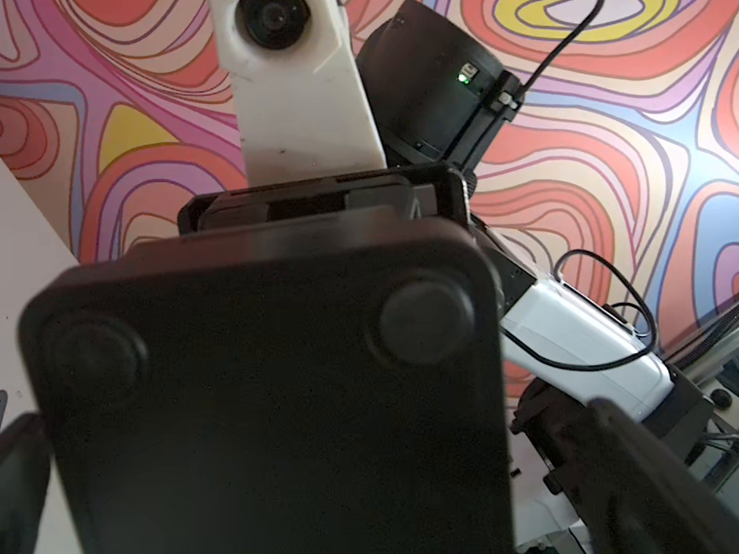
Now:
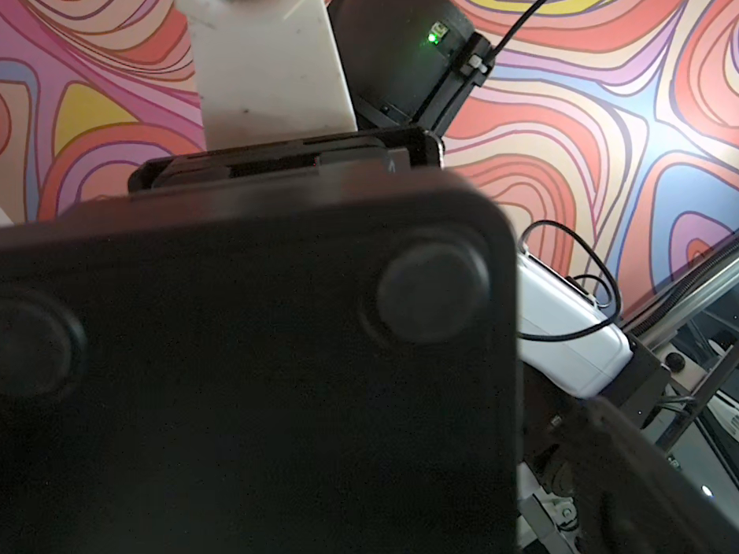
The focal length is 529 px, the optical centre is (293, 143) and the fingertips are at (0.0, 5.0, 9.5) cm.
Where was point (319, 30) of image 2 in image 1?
[348, 78]
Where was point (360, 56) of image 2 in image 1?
[392, 93]
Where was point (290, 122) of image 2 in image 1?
[323, 160]
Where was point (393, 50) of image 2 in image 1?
[423, 89]
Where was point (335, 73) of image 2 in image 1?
[365, 117]
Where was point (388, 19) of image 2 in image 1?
[419, 60]
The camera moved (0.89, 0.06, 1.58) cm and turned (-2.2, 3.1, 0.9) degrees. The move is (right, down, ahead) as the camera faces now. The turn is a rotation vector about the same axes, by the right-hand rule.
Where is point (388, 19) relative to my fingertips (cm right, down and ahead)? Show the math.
Match in image 1: (419, 60)
Lens distortion: small, but non-square pixels can throw off triangulation
Depth ≈ 23.3 cm
Right of the camera ≈ 4.2 cm
Down from the camera ≈ -5.1 cm
From the fingertips = (right, down, depth) - fingertips = (4.2, -5.1, 23.3) - (0.0, 5.0, 9.5) = (4.2, -10.1, 13.8) cm
Between the fingers? no
